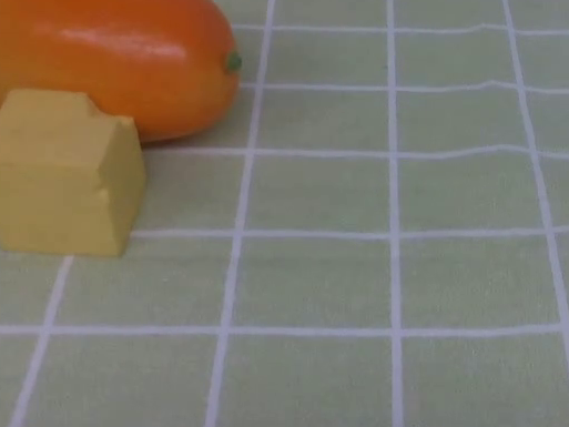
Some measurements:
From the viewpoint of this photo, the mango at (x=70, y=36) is 0.32 m away.
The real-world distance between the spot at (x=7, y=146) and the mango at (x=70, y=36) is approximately 0.04 m.
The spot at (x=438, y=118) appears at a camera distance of 0.36 m.
